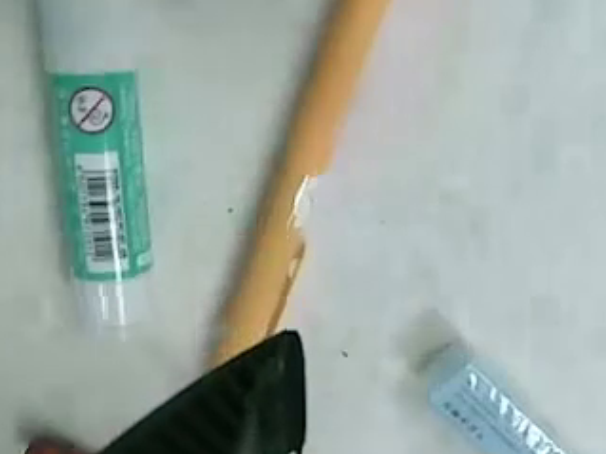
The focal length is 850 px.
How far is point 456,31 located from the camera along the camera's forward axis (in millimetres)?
200

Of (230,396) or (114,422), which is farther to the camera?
(114,422)

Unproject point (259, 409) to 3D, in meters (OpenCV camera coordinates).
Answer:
(-0.006, 0.025, 0.119)

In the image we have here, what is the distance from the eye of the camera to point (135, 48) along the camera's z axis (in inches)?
8.20

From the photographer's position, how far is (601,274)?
0.694ft

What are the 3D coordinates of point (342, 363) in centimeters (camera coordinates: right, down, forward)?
(1.1, 3.6, 22.5)

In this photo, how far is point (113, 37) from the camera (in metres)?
0.203

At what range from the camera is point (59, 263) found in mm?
224

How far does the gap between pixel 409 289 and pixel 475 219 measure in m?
0.025

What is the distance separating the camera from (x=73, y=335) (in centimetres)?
23.0

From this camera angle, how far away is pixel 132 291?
0.214 m

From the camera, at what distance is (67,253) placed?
223mm

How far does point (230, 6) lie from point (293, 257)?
0.204ft

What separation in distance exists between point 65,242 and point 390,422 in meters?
0.097

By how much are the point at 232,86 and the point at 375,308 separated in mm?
66

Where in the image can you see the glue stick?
[92, 189]
